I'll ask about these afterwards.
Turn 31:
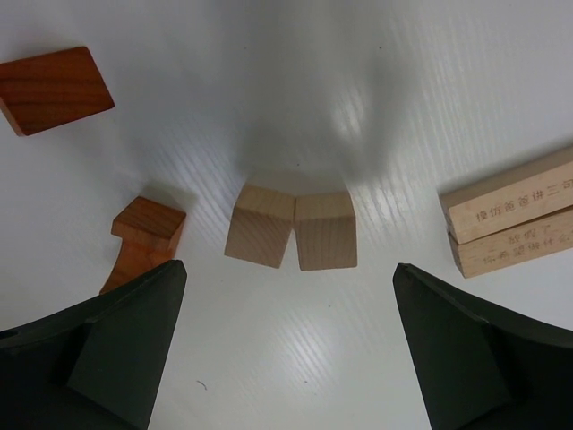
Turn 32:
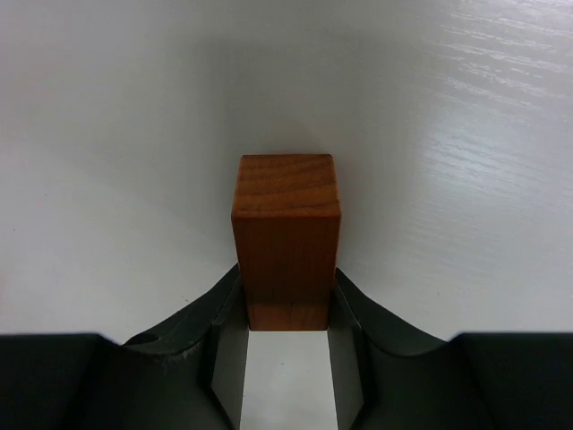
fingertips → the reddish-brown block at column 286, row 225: 6 cm
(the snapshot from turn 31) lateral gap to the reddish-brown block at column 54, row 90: 11 cm to the left
